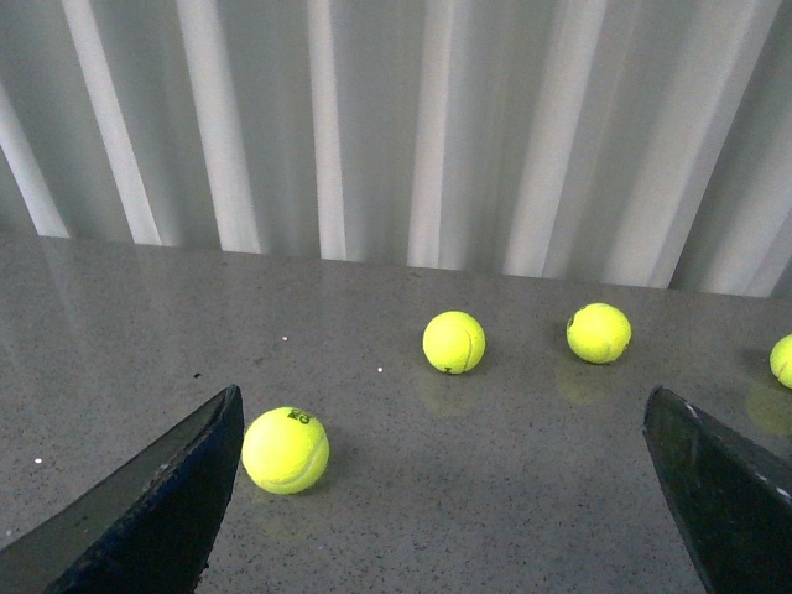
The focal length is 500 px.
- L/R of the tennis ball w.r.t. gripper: left
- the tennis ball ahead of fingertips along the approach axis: 185 mm
